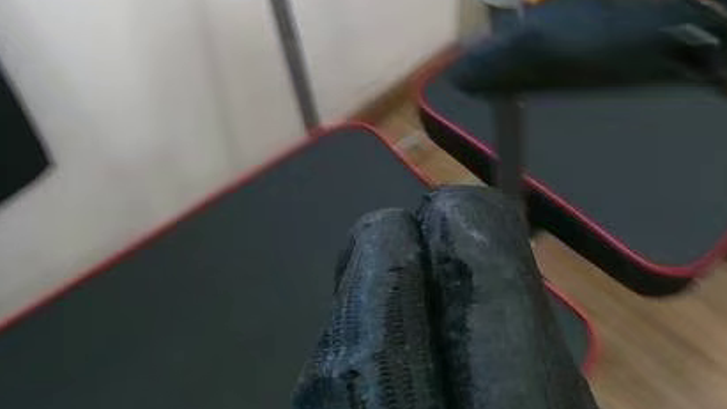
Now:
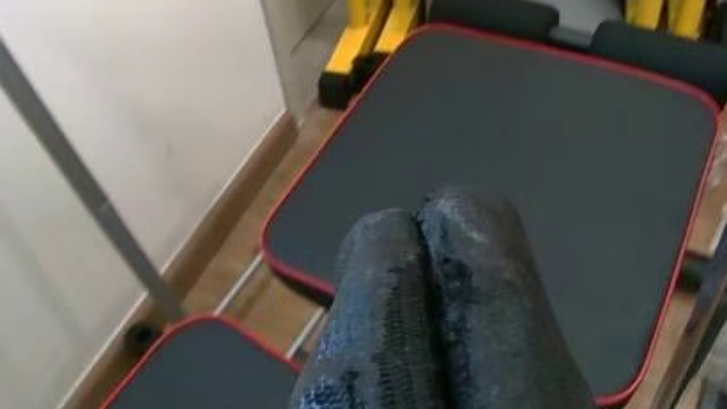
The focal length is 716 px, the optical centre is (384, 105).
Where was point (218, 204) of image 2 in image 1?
[376, 97]
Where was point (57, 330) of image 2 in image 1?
[225, 149]
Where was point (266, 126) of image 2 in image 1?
[435, 43]
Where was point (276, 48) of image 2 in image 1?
out of view
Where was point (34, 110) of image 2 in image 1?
out of view
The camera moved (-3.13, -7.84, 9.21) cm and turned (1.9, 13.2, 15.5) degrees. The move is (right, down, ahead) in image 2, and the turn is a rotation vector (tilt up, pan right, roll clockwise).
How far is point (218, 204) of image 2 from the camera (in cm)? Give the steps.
In image 1: (376, 97)
Lens distortion: small
Corrected for the turn = (376, 97) rotated by (-1.9, -13.2, -15.5) degrees = (211, 146)
Shift in y = 146 − 204 = -58 px
Pixels from centre = 146 − 105 = 41 px
Depth = (focal length × move down − pixels from centre × move ahead) / shift = (716 × (-7.84) − 41 × 9.21) / (-58) = (-5613.44 − 377.61) / (-58) = -5991.05 / (-58) = 103.3 cm
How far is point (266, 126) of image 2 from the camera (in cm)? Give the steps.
In image 1: (435, 43)
Lens distortion: small
Corrected for the turn = (435, 43) rotated by (-1.9, -13.2, -15.5) degrees = (256, 77)
Shift in y = 77 − 126 = -49 px
Pixels from centre = 77 − 105 = -28 px
Depth = (focal length × move down − pixels from centre × move ahead) / shift = (716 × (-7.84) − (-28) × 9.21) / (-49) = (-5613.44 − (-257.88)) / (-49) = -5355.56 / (-49) = 109.3 cm
